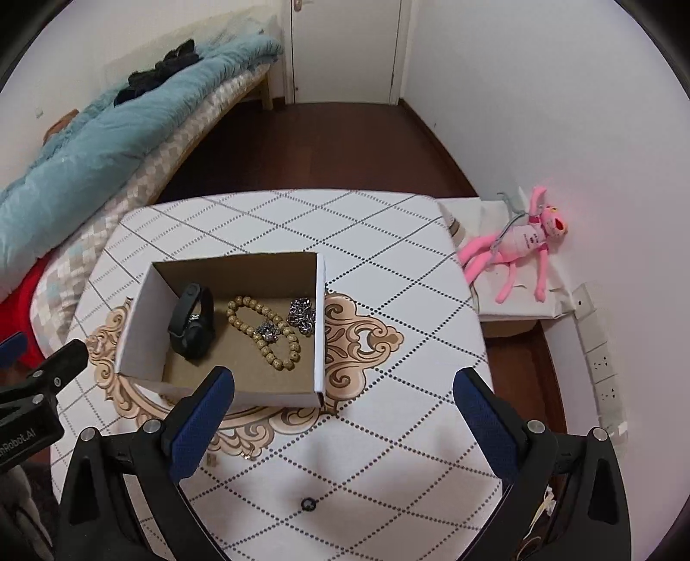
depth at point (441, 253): 32.0 centimeters
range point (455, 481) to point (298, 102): 235.7 centimeters
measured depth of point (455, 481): 18.2 centimeters
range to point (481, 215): 71.1 centimeters
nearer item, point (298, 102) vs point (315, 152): point (315, 152)
